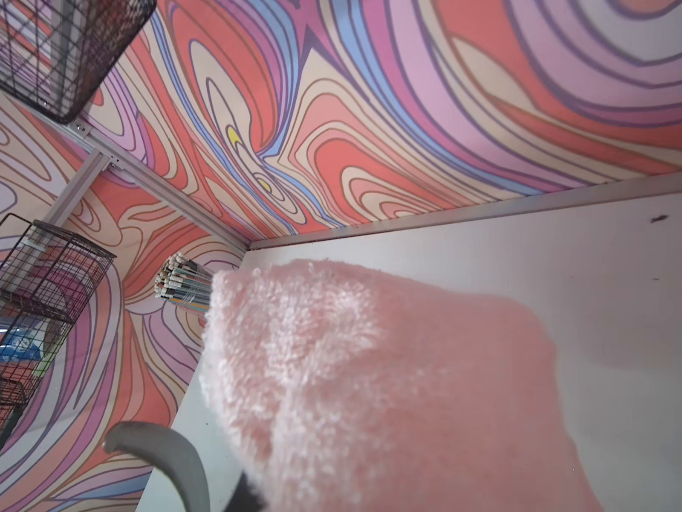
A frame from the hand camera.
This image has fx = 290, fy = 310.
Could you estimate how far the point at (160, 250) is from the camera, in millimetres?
637 mm.
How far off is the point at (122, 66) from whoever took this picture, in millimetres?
391 mm.
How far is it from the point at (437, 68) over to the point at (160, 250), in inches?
25.6 in.
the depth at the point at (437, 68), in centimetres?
28.7 cm.
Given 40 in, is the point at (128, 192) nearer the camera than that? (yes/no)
Yes.
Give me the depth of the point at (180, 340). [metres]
0.662 m.
